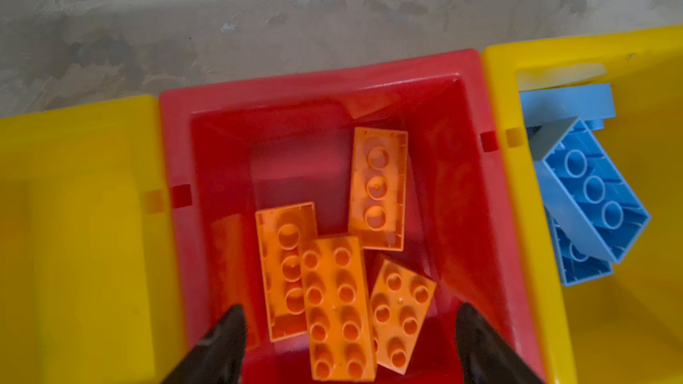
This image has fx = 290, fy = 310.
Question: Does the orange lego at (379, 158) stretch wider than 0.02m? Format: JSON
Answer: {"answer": true}

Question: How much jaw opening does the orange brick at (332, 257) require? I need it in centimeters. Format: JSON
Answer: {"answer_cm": 3.1}

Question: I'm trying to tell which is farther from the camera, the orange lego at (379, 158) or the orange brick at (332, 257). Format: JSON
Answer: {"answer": "orange lego"}

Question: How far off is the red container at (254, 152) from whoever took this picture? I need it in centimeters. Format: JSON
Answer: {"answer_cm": 17.3}

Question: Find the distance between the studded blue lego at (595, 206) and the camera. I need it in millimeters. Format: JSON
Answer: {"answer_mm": 148}

